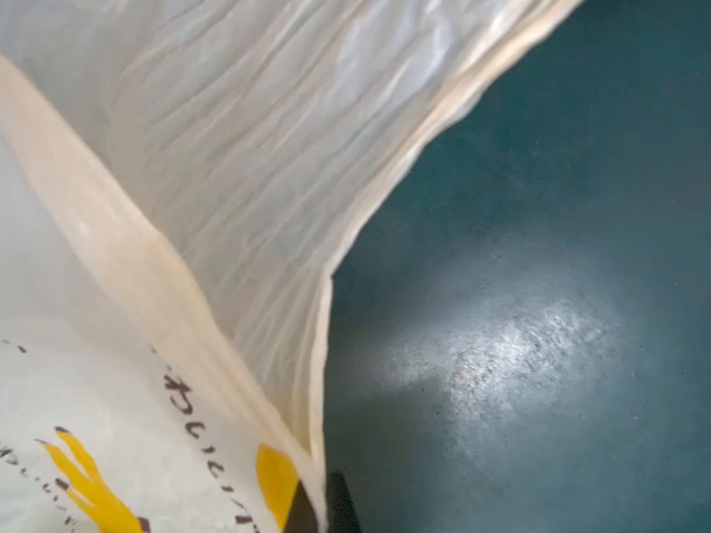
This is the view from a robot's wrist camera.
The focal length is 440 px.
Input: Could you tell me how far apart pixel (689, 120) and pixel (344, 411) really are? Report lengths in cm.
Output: about 26.1 cm
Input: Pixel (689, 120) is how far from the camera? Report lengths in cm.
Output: about 27.5 cm
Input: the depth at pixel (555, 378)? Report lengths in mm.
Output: about 286 mm
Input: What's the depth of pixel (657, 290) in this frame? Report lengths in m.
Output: about 0.285 m
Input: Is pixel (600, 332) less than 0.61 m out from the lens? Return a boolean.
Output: true
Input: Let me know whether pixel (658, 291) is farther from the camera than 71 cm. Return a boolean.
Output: false
